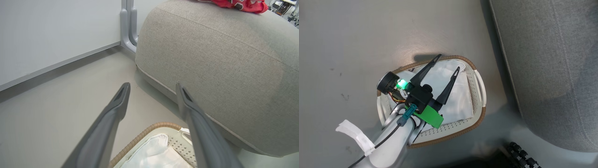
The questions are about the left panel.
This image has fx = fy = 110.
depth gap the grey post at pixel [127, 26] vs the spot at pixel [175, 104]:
10.2 centimeters
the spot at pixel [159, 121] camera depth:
39.9 centimeters
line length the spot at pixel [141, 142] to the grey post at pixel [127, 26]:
52.3 centimeters
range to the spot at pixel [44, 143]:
29.0 centimeters
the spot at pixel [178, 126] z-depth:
25.2 centimeters
